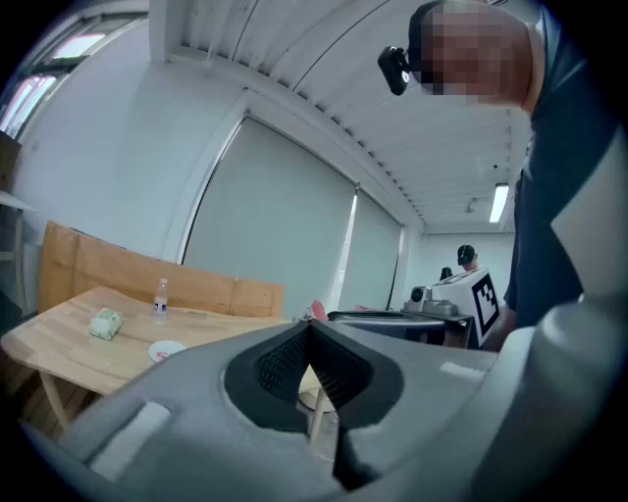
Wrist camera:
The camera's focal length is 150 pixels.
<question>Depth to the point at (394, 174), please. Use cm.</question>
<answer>Approximately 230.7 cm</answer>
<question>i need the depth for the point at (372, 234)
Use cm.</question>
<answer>Approximately 251.0 cm</answer>
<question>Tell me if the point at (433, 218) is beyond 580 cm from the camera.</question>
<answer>Nope</answer>
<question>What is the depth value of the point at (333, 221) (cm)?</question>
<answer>Approximately 194.5 cm</answer>
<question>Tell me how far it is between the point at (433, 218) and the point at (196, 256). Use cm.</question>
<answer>Approximately 484.0 cm</answer>
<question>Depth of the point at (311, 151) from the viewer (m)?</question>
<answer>Approximately 1.714 m</answer>
